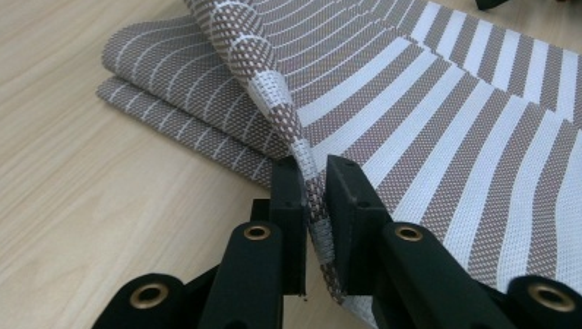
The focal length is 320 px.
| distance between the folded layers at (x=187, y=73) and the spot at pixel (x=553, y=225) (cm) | 20 |
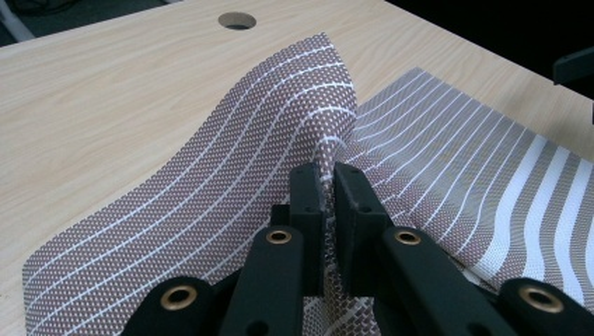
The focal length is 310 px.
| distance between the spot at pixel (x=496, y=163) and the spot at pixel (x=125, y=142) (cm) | 34 |
